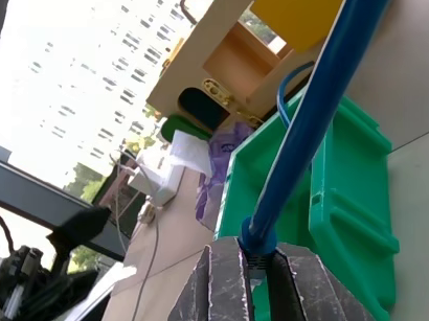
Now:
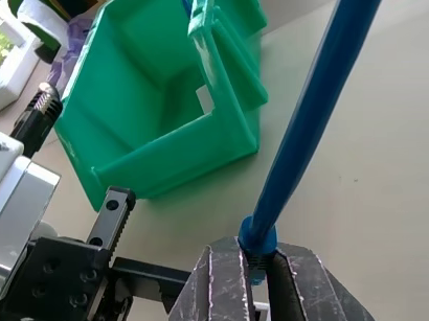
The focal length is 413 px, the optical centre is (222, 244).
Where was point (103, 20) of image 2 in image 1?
[234, 166]
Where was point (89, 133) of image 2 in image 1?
hidden
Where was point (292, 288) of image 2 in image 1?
on the gripper
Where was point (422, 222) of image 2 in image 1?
out of view
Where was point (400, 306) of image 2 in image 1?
out of view
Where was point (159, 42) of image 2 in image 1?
hidden
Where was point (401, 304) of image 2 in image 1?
out of view
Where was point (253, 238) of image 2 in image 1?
on the gripper
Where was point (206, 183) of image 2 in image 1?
out of view
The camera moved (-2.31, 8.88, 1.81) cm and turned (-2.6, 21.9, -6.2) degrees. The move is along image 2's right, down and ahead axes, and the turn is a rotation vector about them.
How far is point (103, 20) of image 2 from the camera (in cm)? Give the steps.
Same point in image 1: (234, 166)
Lens distortion: small
Without the rotation = (234, 166) rotated by (2.6, -21.9, 6.2) degrees = (80, 134)
Parallax in y = 134 - 20 = 114 px
Pixels from centre = 134 - 244 = -110 px
Depth = (focal length · move down - pixels from centre · move ahead) / parallax = (413 · 8.88 - (-110) · 1.81) / 114 = (3667.44 - (-199.1)) / 114 = 3866.54 / 114 = 33.9 cm
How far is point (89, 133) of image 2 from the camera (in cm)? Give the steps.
Same point in image 1: hidden, so can't triangulate
Estimated depth ≈ 28.4 cm
